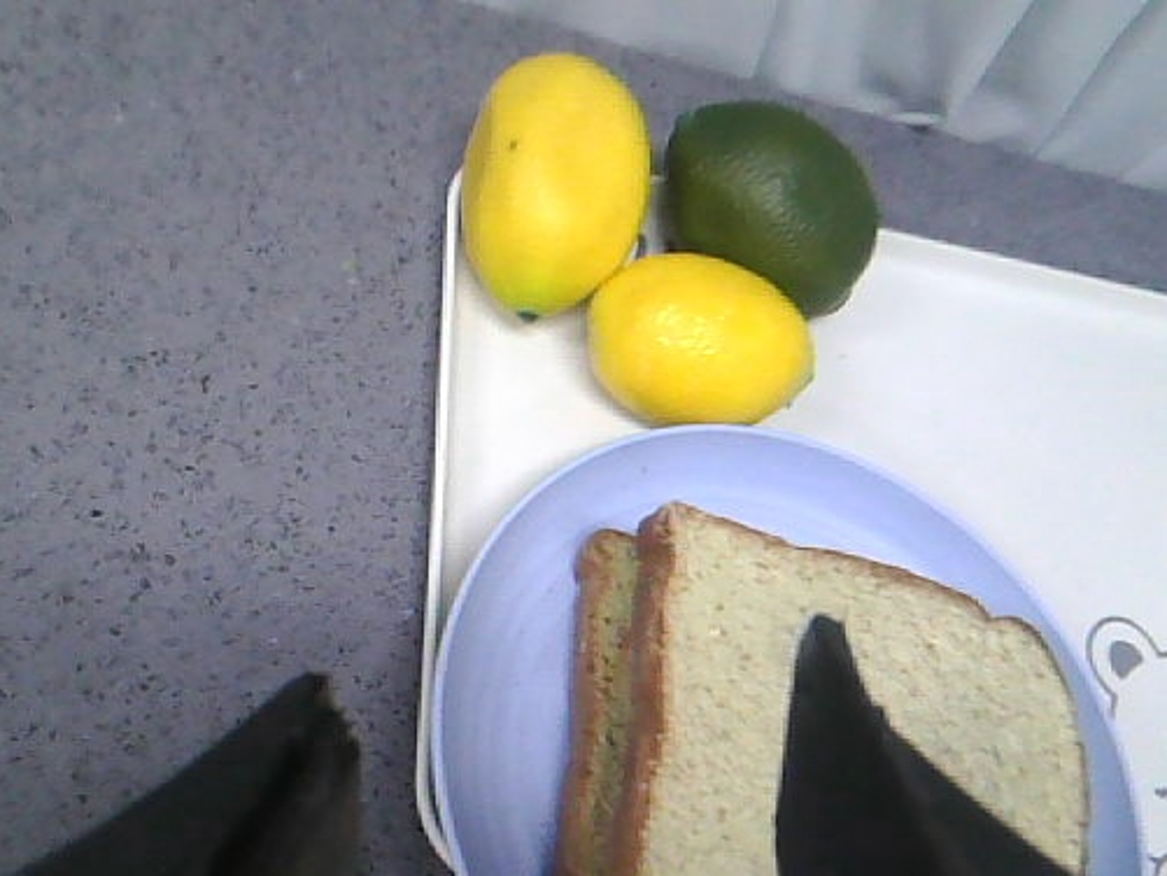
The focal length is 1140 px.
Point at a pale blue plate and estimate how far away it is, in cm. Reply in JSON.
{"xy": [527, 772], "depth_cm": 32.5}
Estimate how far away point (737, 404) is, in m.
0.369
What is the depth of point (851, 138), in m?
0.503
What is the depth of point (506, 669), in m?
0.333
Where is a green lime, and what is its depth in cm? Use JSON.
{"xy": [774, 196], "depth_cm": 36.9}
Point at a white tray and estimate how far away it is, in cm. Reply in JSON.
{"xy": [1014, 397], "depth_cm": 47.9}
